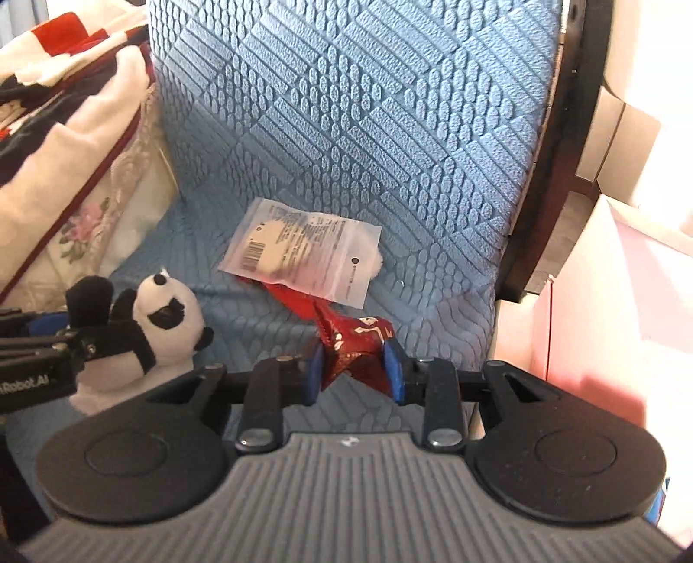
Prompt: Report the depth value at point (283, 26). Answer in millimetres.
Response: 191 mm.

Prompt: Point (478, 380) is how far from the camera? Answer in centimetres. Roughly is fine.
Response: 8 cm.

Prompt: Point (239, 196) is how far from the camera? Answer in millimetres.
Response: 306 mm.

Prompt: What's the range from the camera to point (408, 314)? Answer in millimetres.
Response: 237 mm.

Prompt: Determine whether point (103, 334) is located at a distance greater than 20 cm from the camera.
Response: No.

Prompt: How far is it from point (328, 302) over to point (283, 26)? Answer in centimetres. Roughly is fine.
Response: 22 cm.

